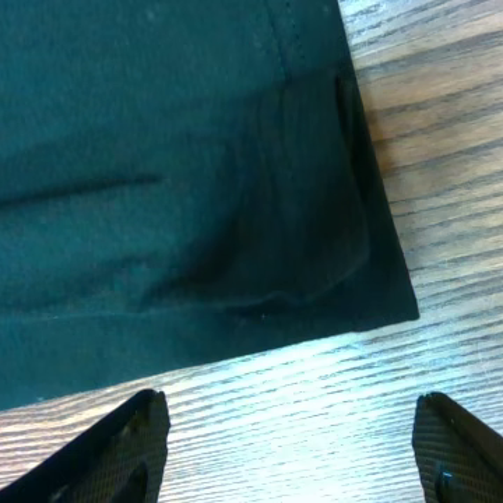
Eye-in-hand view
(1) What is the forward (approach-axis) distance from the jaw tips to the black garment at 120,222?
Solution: About 59mm
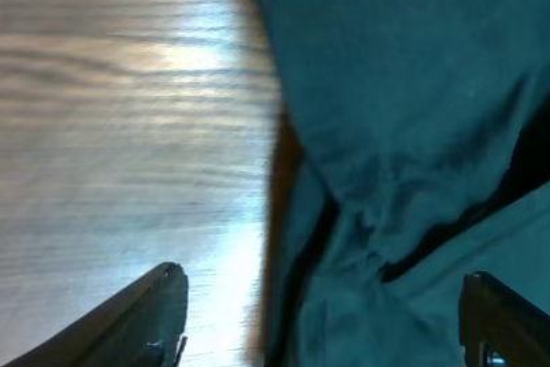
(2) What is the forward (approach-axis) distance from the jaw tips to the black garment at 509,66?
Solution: About 129mm
